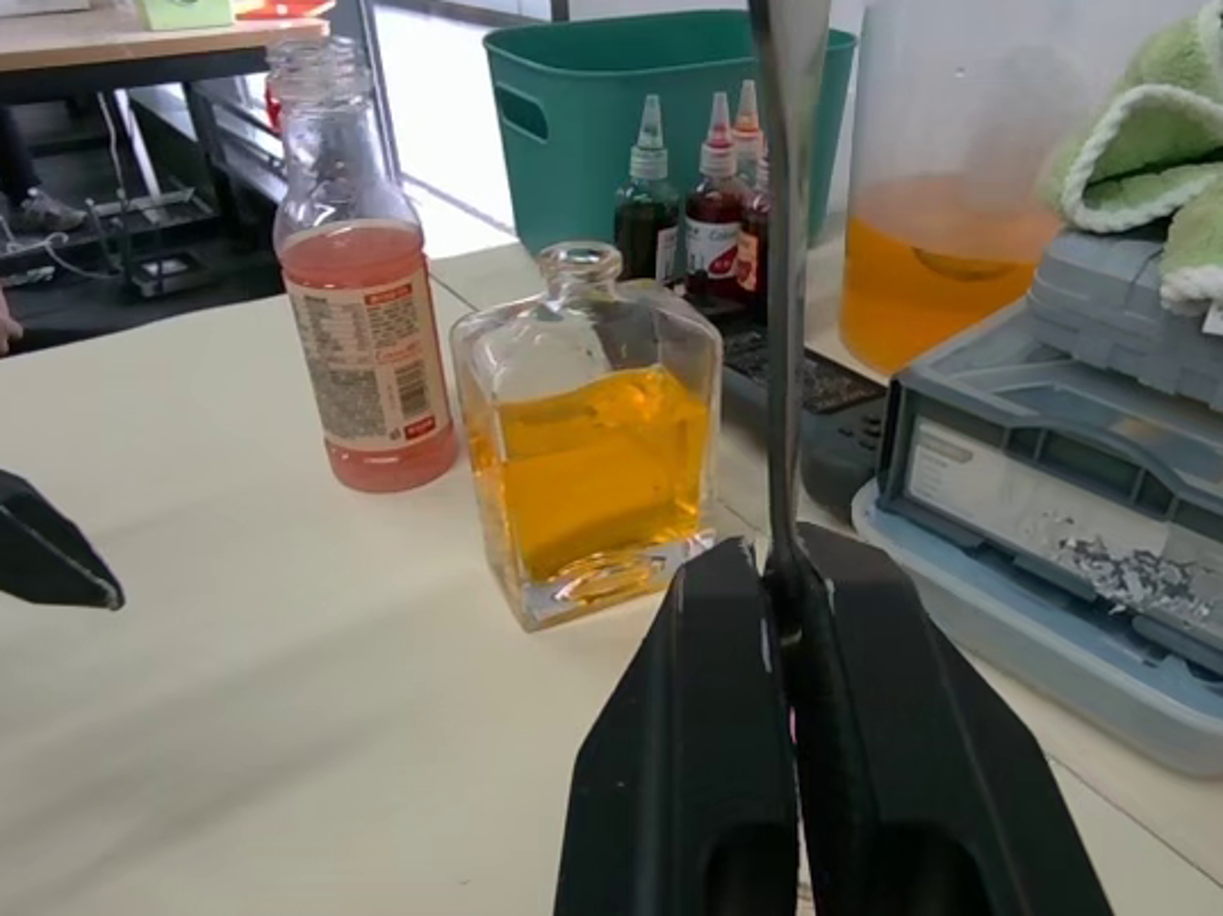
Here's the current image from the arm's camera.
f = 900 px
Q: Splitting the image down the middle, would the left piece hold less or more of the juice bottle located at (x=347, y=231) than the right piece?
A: more
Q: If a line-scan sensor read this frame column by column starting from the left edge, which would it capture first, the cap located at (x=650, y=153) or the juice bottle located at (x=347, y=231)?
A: the juice bottle
